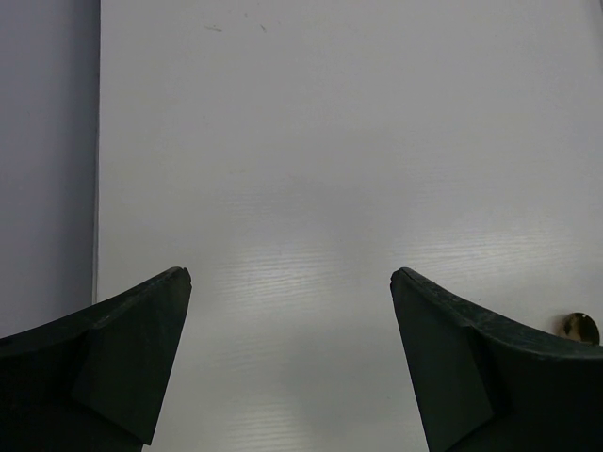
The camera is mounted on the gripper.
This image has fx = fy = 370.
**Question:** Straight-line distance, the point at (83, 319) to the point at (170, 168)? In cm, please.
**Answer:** About 30.8 centimetres.

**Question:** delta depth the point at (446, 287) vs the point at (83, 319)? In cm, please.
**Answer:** About 26.2 centimetres.

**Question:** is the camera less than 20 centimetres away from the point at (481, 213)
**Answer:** No.

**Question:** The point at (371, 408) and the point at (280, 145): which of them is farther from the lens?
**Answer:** The point at (280, 145).

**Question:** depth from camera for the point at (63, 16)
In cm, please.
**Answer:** About 40.4 centimetres.

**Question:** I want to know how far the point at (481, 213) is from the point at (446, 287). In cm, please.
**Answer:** About 8.5 centimetres.

